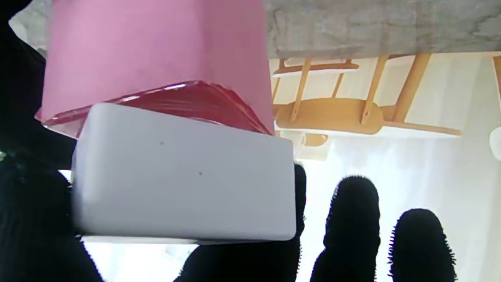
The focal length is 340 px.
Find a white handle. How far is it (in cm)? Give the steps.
Location: (182, 174)
Opposite edges: (181, 238), (190, 118)
Apparent span = sqrt((190 - 181)**2 + (238 - 118)**2) = 120 px
Actual span ~ 2.9 cm
Distance from the camera = focal length * actual span / apparent span = 340 * 2.9 / 120 = 8.2 cm
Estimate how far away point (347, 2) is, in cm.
36.6
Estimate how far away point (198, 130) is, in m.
0.085
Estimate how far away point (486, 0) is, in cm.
31.7
